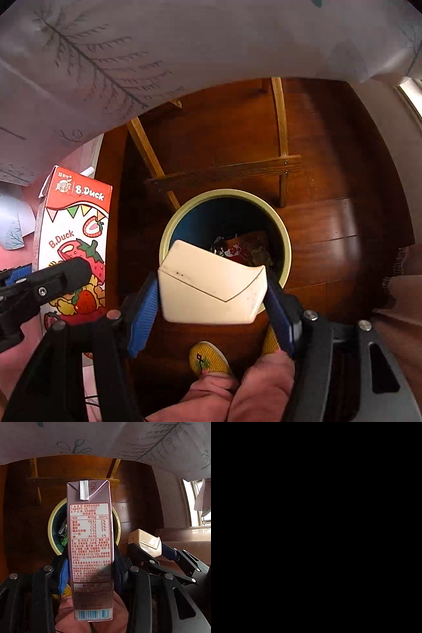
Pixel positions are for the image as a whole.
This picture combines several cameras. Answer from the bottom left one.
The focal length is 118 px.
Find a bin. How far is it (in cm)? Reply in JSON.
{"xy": [51, 529], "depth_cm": 34.6}
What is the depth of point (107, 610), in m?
0.080
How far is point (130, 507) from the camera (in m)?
0.708
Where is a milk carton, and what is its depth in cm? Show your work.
Position in the image: (90, 540)
Edge pixels: (68, 551), (113, 550)
Apparent size = √((113 − 68)² + (551 − 550)²) = 45 px
Physical size ≈ 3.6 cm
Distance = focal length × physical size / apparent size = 118 × 3.6 / 45 = 9.4 cm
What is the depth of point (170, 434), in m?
0.070
